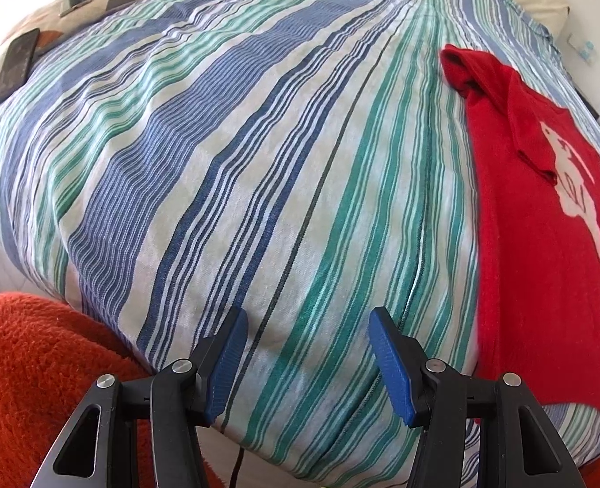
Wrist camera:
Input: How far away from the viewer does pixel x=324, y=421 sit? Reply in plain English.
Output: In camera coordinates, pixel x=324, y=421 has a depth of 11.9 centimetres.
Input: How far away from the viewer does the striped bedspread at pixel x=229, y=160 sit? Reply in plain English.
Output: In camera coordinates, the striped bedspread at pixel x=229, y=160 has a depth of 14.7 centimetres.
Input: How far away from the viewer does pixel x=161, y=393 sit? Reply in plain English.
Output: In camera coordinates, pixel x=161, y=393 has a depth of 6.1 centimetres.
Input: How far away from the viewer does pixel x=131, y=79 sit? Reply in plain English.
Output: In camera coordinates, pixel x=131, y=79 has a depth of 17.9 centimetres.
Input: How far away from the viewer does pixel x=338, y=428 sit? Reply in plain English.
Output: In camera coordinates, pixel x=338, y=428 has a depth of 11.9 centimetres.
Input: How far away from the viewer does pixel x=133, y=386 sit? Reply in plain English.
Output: In camera coordinates, pixel x=133, y=386 has a depth of 6.8 centimetres.
